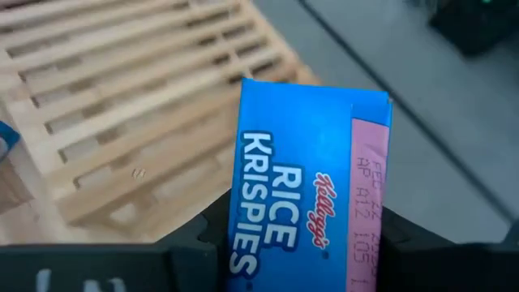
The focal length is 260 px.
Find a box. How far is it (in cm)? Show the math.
Location: (314, 128)
Endpoints: (232, 184), (380, 198)
Size in the image = sqrt((380 - 232)**2 + (198 - 184)**2) = 149 px
Actual size ~ 3.8 cm
Depth = focal length * actual size / size in the image = 260 * 3.8 / 149 = 6.6 cm
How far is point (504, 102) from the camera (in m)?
1.865
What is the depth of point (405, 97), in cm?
168.2
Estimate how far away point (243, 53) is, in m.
0.281
